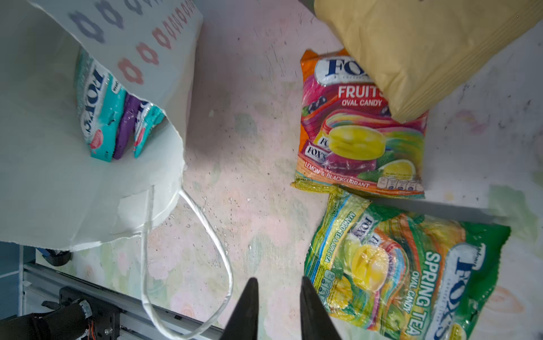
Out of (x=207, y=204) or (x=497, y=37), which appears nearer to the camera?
(x=497, y=37)

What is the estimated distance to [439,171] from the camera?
192 millimetres

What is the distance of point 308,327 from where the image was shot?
0.067 m

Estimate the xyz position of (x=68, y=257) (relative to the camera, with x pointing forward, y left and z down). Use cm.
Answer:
(43.0, 46.9, 16.7)

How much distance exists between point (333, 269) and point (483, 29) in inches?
8.64

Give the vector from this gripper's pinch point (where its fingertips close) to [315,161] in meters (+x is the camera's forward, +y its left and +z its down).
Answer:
(0.110, -0.043, -0.067)

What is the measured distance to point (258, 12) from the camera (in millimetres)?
265

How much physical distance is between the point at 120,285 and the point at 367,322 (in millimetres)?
441

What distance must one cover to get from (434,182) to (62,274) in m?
0.761

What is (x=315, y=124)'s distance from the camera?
0.207 metres

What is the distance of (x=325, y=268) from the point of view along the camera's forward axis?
0.687 feet

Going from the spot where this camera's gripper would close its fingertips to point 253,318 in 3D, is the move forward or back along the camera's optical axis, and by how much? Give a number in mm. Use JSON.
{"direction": "back", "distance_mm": 20}

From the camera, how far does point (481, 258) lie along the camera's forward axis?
16.4 centimetres

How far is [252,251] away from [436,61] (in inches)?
10.41

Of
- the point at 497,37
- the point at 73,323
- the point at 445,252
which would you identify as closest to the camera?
the point at 497,37

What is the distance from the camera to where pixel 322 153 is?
200mm

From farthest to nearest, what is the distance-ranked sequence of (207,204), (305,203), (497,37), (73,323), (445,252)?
(73,323)
(207,204)
(305,203)
(445,252)
(497,37)

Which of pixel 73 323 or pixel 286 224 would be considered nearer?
pixel 286 224

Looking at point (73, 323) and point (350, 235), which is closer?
point (350, 235)

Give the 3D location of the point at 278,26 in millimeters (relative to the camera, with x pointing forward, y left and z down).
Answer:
(254, -3, -188)

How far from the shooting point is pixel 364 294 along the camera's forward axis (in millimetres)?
192

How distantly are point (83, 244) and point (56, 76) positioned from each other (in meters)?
0.241

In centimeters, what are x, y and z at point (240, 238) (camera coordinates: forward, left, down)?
(27.5, 5.1, 8.1)

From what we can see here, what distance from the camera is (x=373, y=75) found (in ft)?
0.552

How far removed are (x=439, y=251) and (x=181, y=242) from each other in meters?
0.336

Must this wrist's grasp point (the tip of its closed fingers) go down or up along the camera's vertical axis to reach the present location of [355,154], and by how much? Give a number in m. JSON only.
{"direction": "up", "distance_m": 0.072}

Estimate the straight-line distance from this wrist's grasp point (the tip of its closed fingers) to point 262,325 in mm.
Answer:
217
